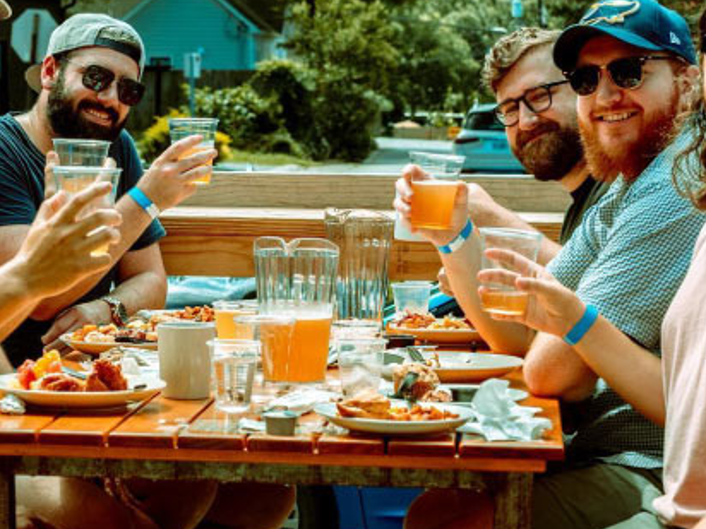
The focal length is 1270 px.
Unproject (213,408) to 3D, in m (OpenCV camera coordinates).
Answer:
(-0.31, 0.32, 2.82)

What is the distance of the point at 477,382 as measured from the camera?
3203mm

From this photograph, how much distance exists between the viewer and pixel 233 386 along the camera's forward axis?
2.70 meters

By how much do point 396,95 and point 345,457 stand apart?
216 ft

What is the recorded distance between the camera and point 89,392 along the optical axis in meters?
2.66

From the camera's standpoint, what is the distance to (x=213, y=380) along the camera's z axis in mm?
2910

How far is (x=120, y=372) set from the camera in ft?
9.30

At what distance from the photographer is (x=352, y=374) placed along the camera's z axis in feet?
9.20

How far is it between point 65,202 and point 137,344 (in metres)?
1.06

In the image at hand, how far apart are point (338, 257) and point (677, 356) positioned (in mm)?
998

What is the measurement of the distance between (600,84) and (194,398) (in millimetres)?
1401

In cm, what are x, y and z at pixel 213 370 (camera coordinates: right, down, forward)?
(-31, 24, 285)

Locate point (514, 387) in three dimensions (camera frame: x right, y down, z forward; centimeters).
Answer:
(40, 31, 320)

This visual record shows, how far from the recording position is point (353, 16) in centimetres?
3862

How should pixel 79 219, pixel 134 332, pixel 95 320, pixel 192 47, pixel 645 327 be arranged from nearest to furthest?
pixel 79 219 < pixel 645 327 < pixel 134 332 < pixel 95 320 < pixel 192 47

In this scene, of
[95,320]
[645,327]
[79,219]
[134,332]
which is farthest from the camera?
[95,320]

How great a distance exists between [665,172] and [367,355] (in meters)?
0.96

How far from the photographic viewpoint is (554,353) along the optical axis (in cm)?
302

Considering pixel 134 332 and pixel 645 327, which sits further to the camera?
pixel 134 332

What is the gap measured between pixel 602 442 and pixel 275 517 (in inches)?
46.4

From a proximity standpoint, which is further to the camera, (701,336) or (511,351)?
(511,351)

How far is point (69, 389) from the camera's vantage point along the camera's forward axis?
8.94 ft

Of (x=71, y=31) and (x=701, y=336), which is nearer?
(x=701, y=336)
